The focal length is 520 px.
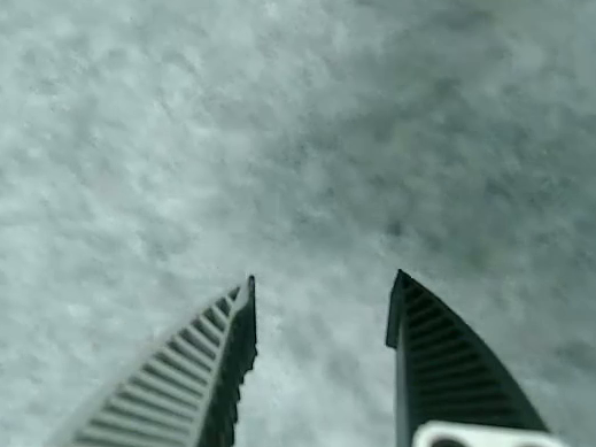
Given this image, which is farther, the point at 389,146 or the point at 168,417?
the point at 389,146

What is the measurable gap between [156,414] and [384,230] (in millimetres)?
76

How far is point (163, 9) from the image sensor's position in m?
0.14

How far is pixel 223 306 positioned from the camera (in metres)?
0.12

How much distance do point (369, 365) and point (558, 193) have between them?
0.222 ft

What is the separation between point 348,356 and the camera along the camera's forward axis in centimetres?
14.5

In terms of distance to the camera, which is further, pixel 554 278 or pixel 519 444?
pixel 554 278

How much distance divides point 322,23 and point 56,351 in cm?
12.2

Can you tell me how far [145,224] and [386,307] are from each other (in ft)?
0.23

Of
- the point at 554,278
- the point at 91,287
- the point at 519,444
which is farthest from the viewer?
the point at 91,287

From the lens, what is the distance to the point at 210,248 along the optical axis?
0.15m

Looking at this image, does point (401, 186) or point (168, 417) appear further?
point (401, 186)

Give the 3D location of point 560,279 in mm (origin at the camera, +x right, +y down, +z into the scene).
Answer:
(68, 15, 132)

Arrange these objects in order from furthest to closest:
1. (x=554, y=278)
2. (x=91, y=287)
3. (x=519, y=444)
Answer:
(x=91, y=287)
(x=554, y=278)
(x=519, y=444)

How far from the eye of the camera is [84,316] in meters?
0.16

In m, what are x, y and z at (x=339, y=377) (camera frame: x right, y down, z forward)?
(0.012, 0.043, 0.146)

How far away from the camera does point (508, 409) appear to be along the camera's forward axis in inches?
3.25

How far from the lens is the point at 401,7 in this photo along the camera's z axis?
131 mm

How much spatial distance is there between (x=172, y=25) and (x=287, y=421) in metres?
0.12

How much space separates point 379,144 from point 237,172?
4.0 centimetres

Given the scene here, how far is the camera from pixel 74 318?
15.7cm

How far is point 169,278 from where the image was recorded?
150 millimetres

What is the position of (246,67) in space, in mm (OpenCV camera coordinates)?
(-14, -42, 139)
